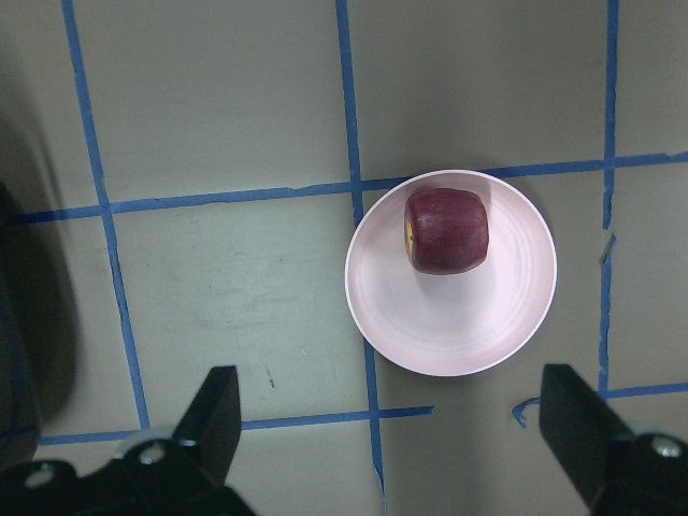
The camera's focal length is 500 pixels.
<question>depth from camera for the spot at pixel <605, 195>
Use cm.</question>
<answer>48.0 cm.</answer>
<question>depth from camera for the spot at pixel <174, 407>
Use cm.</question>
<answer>52.0 cm.</answer>
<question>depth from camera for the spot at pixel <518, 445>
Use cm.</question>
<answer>53.5 cm.</answer>
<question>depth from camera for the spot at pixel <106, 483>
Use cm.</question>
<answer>9.7 cm.</answer>
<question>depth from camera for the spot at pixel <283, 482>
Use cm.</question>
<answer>54.0 cm.</answer>
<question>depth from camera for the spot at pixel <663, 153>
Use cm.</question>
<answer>47.2 cm.</answer>
